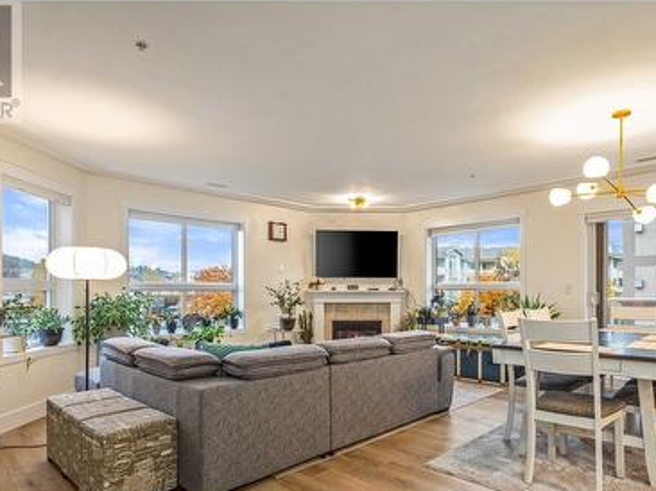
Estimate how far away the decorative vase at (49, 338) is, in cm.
407.8
